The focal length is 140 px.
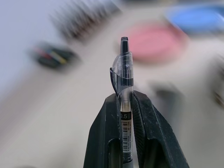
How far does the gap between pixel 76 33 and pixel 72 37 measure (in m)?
0.025

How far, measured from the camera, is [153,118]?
0.217 ft

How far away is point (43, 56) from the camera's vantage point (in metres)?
0.554

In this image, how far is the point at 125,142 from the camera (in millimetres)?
94

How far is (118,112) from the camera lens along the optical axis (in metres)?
0.071

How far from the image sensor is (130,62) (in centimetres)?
9.8

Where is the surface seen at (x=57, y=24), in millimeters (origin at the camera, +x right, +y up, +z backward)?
(-229, 254, -582)

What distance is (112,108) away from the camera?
74 millimetres

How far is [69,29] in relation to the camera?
631 millimetres

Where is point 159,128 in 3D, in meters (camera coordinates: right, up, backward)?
(0.022, -0.020, -0.062)

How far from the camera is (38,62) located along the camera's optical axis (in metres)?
0.551

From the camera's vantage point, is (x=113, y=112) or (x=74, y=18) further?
(x=74, y=18)

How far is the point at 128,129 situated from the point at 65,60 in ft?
1.484

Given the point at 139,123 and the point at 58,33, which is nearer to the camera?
the point at 139,123

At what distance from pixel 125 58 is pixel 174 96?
9.88 inches

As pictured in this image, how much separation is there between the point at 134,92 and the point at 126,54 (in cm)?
2.7

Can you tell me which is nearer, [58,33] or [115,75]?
[115,75]
